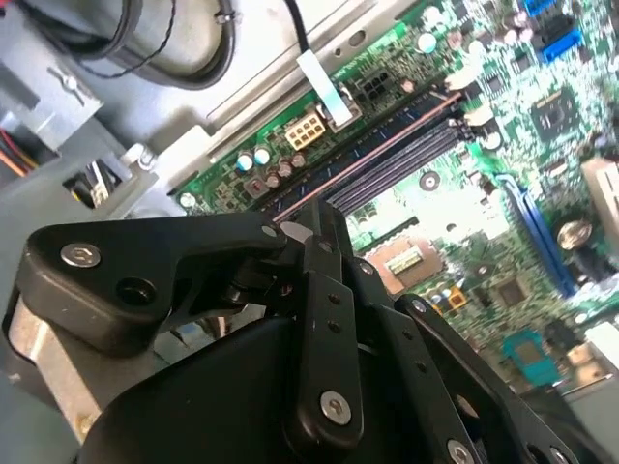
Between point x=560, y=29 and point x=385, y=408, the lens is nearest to point x=385, y=408.
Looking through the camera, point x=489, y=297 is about 10.1 inches away.
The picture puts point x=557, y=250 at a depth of 9.3 inches.
